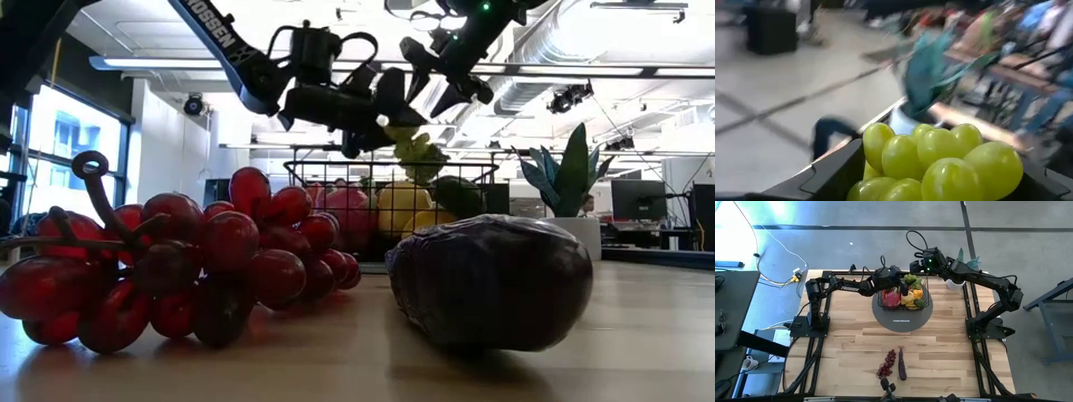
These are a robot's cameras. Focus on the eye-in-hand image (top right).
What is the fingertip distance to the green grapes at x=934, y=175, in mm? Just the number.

40

